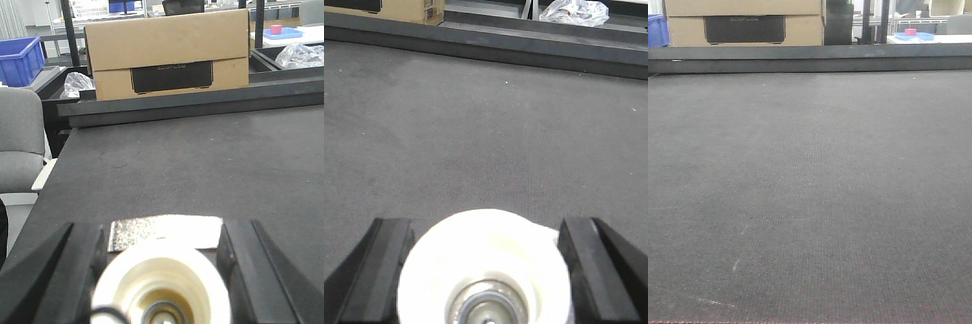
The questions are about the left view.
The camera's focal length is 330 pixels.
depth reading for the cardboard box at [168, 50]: 94.9 cm
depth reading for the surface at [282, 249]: 52.6 cm
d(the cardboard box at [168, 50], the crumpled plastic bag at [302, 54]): 107.5 cm
